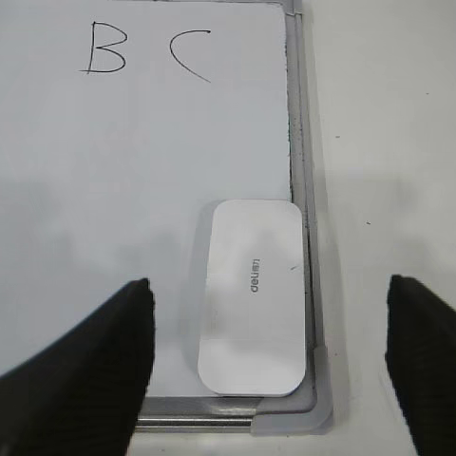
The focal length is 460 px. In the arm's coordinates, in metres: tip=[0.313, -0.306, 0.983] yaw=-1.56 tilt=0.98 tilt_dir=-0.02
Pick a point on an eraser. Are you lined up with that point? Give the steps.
Eraser: pixel (253, 296)
Where the gripper would land if lowered vertically: (252, 413)
Error right in the image ≈ 0.000 m
Error up in the image ≈ 0.062 m
Image right, in the arm's axes = (cos(yaw), sin(yaw)) = (cos(-1.56), sin(-1.56)) = (0.011, -1.000)
Image up, in the arm's axes = (-sin(yaw), cos(yaw)) = (1.000, 0.011)
Move = error right × image right + error up × image up = 0.000 × (0.011, -1.000) + 0.062 × (1.000, 0.011) = (0.062, 0.001) m
Target = tip + move = (0.313, -0.306) + (0.062, 0.001) = (0.375, -0.305) m
Distance to move = √(0.062² + 0.001²) = 0.062 m
Lined up (within 0.02 m)? 0.062 ≥ 0.02, so no
